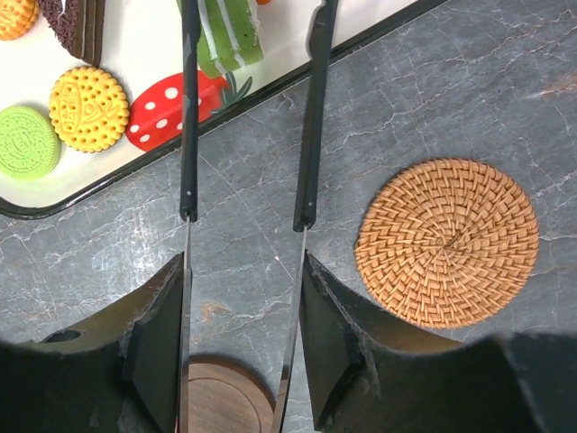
[request] Report fingertip-to-woven coaster @ (447,241) range. No need to be exact.
[reply] 13 cm
[request] How far does the green cake slice @ (229,27) sit from the gripper fingertips? No need to be exact.
[reply] 12 cm
